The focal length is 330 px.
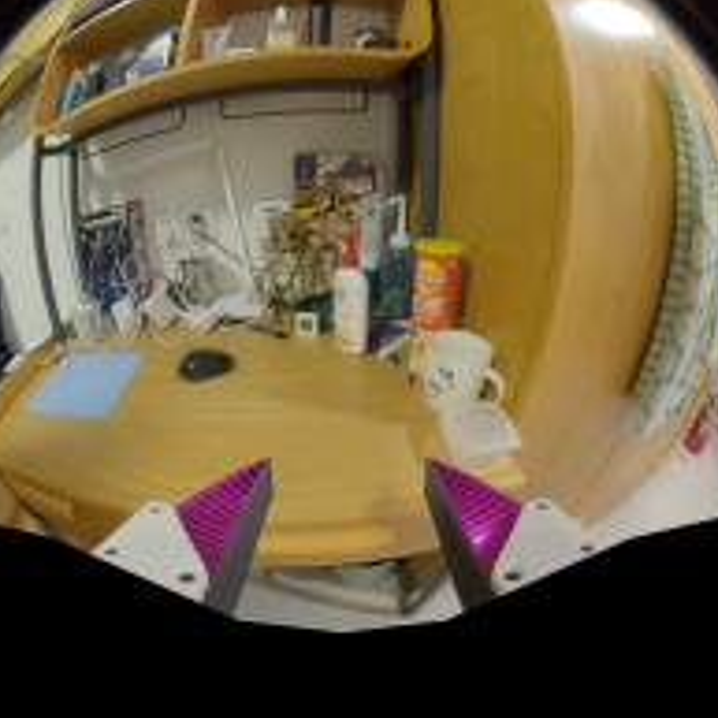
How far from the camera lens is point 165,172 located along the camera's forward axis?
60.3cm

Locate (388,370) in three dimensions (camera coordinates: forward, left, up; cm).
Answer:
(54.1, -5.0, -1.9)

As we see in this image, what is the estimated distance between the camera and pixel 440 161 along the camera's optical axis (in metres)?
0.50

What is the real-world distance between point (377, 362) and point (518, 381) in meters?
0.25

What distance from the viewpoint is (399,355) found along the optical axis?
0.56m

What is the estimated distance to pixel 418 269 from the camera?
443 millimetres

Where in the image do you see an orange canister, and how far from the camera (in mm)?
[437, 284], 436 mm

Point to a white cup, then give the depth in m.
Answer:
(459, 370), 0.397 m

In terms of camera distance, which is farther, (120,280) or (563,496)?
(120,280)

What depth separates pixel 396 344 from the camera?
56.7 centimetres

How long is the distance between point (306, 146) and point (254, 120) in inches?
5.80

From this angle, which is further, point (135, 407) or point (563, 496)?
point (563, 496)

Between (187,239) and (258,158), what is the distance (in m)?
0.27

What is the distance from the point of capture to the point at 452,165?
18.21 inches

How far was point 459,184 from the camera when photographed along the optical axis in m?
0.45

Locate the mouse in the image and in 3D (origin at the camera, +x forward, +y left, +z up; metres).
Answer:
[206,366], at (0.495, 0.250, -0.015)

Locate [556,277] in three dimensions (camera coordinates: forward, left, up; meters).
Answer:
(0.284, -0.205, 0.080)

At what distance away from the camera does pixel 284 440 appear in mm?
398

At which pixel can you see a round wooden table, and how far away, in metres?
[299, 444], 0.393 metres

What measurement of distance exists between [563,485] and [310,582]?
809 millimetres

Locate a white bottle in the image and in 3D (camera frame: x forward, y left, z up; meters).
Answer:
(351,303), at (0.533, 0.012, 0.092)

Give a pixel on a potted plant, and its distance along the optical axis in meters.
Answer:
(288, 262), 0.668 meters

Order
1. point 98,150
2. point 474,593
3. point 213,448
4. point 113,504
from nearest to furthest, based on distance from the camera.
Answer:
point 474,593 < point 113,504 < point 213,448 < point 98,150
